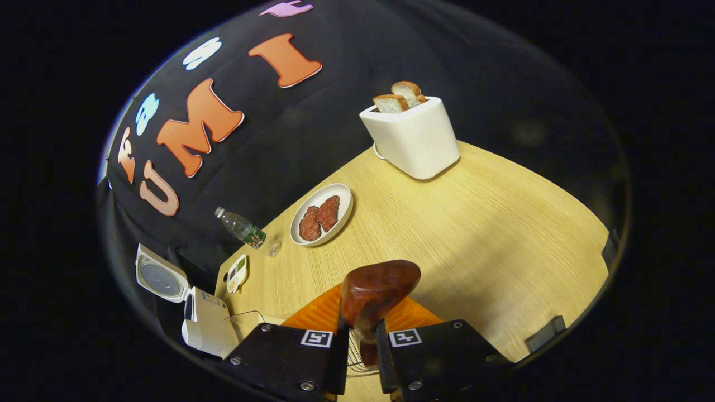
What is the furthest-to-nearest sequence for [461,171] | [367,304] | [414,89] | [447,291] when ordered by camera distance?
1. [461,171]
2. [414,89]
3. [447,291]
4. [367,304]

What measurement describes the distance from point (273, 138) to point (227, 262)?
71.6 centimetres

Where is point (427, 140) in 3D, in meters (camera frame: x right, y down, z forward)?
(0.115, -0.123, 0.267)

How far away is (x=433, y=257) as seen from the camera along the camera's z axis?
23.3 cm

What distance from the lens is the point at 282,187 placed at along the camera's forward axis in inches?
25.42

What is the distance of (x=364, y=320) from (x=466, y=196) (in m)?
0.273

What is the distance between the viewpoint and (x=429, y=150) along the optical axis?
0.281 meters

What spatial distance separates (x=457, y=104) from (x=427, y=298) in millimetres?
759

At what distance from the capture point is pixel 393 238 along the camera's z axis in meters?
0.297

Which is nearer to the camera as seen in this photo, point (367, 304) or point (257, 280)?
point (367, 304)

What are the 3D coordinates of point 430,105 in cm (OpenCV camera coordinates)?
(11.3, -17.9, 22.7)

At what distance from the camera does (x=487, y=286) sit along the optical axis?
0.155m

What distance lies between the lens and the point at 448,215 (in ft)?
0.868

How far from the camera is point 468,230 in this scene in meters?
0.225

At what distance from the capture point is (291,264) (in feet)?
1.314

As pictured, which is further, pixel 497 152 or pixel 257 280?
pixel 497 152

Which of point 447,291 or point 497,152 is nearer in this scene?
point 447,291

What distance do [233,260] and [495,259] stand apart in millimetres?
924

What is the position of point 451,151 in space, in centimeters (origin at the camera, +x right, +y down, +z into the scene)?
(17.3, -11.5, 29.1)

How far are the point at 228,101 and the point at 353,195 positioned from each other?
563mm

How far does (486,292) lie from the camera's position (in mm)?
151

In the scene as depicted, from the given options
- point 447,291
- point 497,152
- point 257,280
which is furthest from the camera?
point 497,152

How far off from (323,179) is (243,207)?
376 mm
